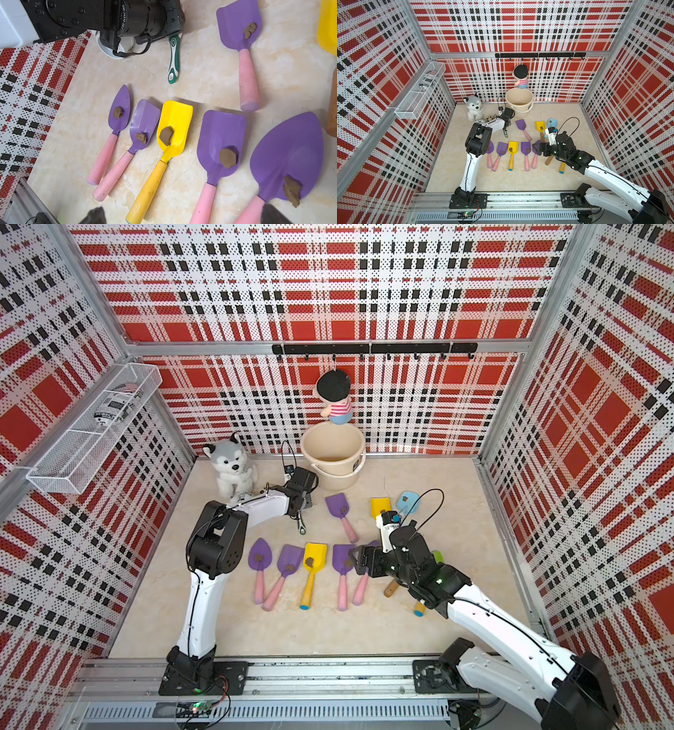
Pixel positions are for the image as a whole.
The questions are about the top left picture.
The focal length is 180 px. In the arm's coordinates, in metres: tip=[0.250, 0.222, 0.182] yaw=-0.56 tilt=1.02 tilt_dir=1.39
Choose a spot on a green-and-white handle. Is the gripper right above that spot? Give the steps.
Green-and-white handle: pixel (174, 57)
Where the gripper would land: (248, 217)
Offset right in the image ≈ -0.107 m
Offset up in the image ≈ 0.276 m
Image right, in the arm's axes = (cos(yaw), sin(yaw)) = (cos(-0.56), sin(-0.56)) = (0.847, -0.531)
Image up, in the arm's axes = (-sin(yaw), cos(yaw)) = (0.531, 0.847)
Move = offset right * image right + offset up * image up = -0.107 * (0.847, -0.531) + 0.276 * (0.531, 0.847) = (0.056, 0.291) m
Goal = tip + move = (0.250, 0.222) + (0.056, 0.291) = (0.306, 0.513) m
Length of the move = sqrt(0.056^2 + 0.291^2) = 0.296 m
Lined up (within 0.02 m)? 0.296 >= 0.02, so no
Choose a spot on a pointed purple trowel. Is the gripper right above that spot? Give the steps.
Pointed purple trowel: pixel (286, 155)
Where the gripper would land: (248, 217)
Offset right in the image ≈ 0.053 m
Offset up in the image ≈ 0.064 m
Image right, in the arm's axes = (cos(yaw), sin(yaw)) = (cos(-0.56), sin(-0.56)) = (0.847, -0.531)
Image up, in the arm's axes = (-sin(yaw), cos(yaw)) = (0.531, 0.847)
Move = offset right * image right + offset up * image up = 0.053 * (0.847, -0.531) + 0.064 * (0.531, 0.847) = (0.079, 0.026) m
Goal = tip + move = (0.250, 0.222) + (0.079, 0.026) = (0.329, 0.248) m
Length of the move = sqrt(0.079^2 + 0.026^2) = 0.083 m
Lined up (within 0.02 m)? 0.083 >= 0.02, so no
